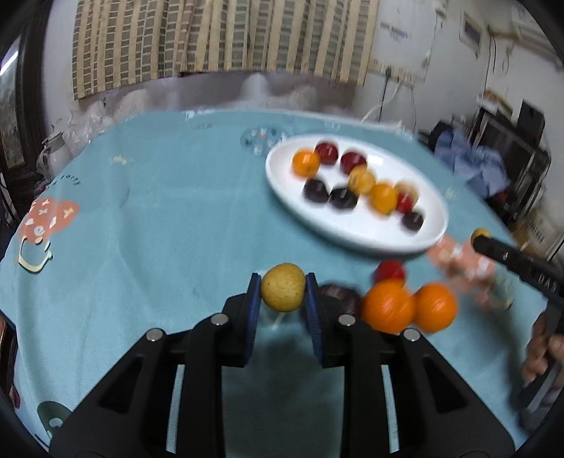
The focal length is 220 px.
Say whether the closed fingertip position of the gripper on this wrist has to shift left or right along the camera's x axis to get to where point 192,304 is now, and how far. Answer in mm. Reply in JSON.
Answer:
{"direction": "left", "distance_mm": 68}

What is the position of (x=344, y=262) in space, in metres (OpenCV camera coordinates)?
(0.059, 0.037, 0.197)

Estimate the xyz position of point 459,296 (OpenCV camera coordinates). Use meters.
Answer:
(0.200, 0.082, 0.173)

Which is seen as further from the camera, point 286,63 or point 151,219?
point 286,63

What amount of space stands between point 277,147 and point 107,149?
0.349 meters

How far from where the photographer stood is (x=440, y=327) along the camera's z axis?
127 millimetres

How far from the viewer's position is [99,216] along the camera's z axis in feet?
0.618

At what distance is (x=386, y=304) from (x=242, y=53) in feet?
3.080

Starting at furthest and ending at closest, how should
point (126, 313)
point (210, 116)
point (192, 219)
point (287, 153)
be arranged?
point (210, 116) → point (287, 153) → point (192, 219) → point (126, 313)

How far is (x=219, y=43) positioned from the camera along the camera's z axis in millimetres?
573

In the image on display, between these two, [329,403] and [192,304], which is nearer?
[329,403]

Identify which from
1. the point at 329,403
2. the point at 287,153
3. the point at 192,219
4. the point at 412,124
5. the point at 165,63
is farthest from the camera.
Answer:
the point at 412,124

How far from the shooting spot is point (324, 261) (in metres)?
0.196

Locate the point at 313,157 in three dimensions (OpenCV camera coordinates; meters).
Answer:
(0.041, -0.087, 0.274)

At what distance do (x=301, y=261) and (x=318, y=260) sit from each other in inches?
0.65

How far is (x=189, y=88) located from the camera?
80.4cm

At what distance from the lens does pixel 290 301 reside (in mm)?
106

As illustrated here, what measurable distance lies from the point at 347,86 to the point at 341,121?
1.856 ft

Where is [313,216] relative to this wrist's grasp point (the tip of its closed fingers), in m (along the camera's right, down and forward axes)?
(0.028, -0.041, 0.059)

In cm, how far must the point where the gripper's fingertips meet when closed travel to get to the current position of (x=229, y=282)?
5.8

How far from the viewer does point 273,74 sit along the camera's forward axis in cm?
83.6

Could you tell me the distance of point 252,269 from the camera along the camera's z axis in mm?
180

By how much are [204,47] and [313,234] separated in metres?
0.846

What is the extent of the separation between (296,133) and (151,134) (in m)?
0.306

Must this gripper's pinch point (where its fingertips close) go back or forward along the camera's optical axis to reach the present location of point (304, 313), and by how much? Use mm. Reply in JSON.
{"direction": "forward", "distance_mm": 25}

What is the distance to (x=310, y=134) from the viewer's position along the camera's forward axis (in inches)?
16.85

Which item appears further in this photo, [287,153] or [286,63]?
[286,63]
